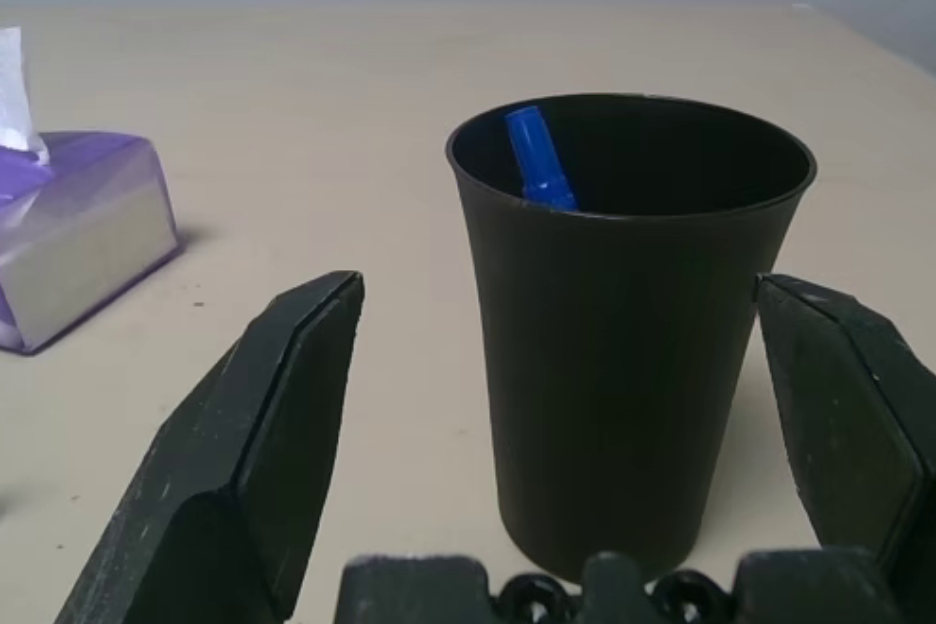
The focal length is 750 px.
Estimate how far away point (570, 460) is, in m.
0.189
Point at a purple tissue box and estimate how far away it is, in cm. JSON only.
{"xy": [8, 246], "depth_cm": 29.2}
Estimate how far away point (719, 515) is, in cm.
23.2
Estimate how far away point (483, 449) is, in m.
0.259
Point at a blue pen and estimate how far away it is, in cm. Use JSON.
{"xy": [547, 184], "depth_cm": 19.1}
